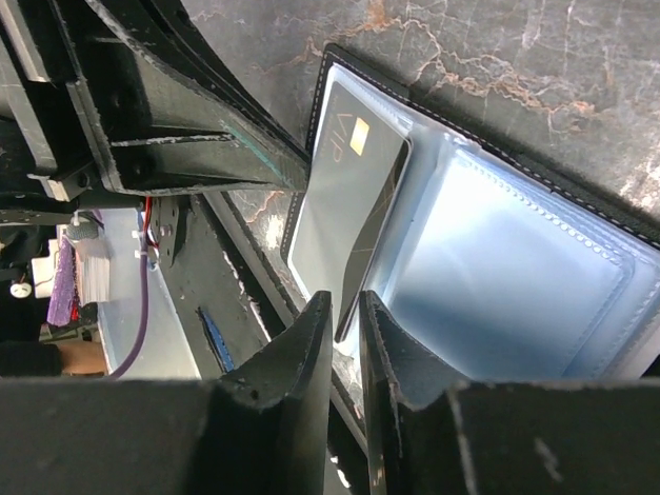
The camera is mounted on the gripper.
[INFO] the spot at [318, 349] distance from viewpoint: 9 cm.
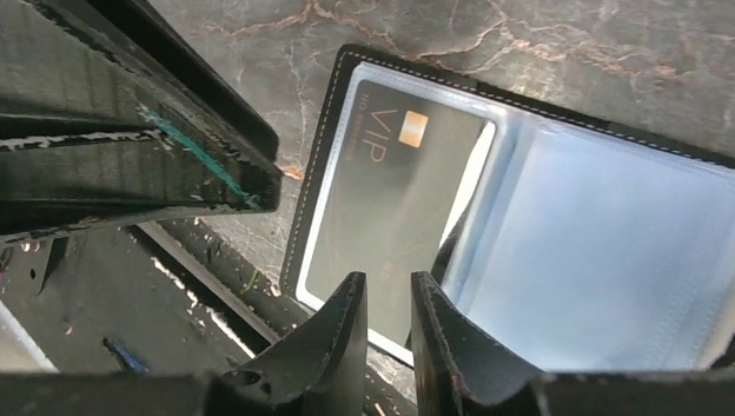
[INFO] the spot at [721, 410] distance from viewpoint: 3 cm.
